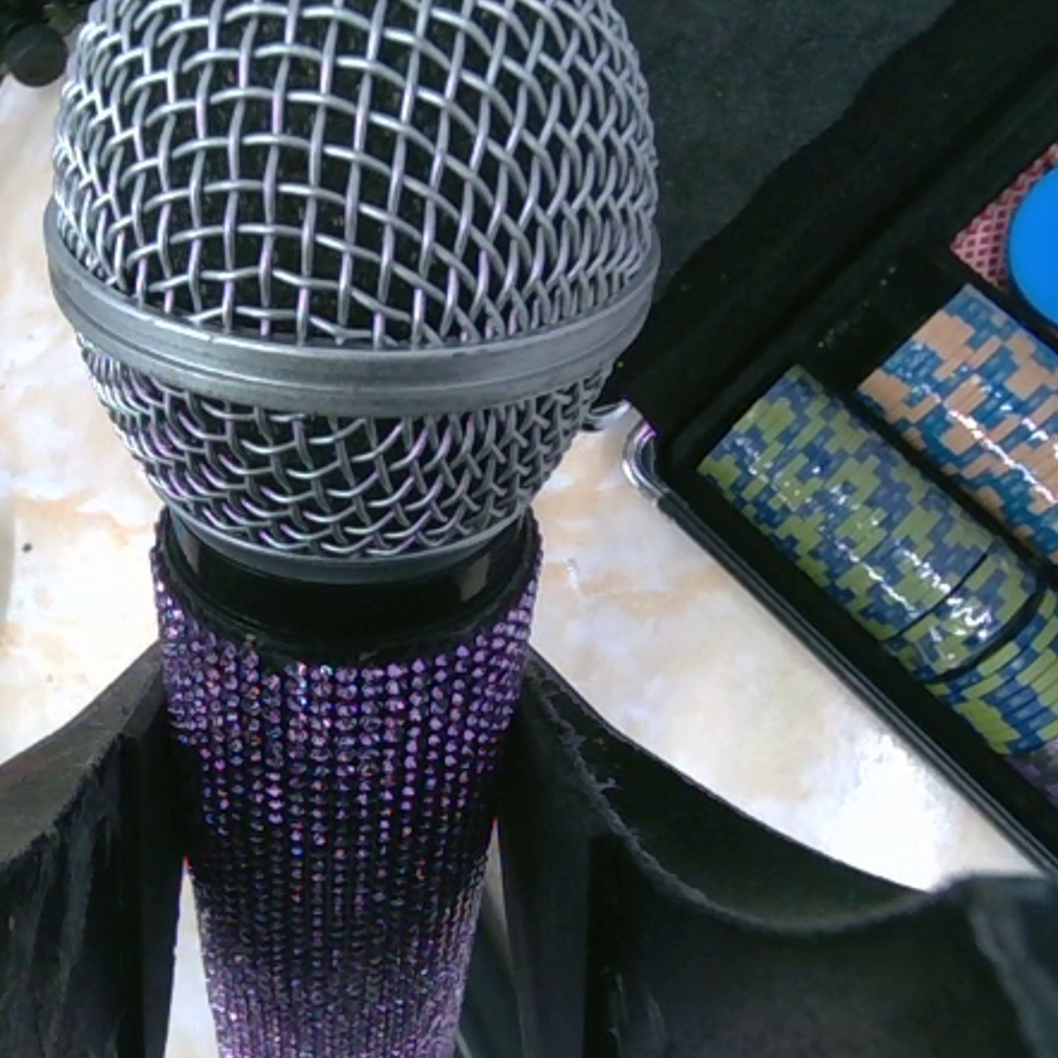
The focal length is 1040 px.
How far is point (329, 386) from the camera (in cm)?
6.9
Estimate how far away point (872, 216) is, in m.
0.271
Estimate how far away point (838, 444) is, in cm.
26.4
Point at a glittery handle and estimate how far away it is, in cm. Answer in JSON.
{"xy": [336, 748], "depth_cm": 9.7}
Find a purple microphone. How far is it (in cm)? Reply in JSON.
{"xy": [350, 233], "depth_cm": 6.6}
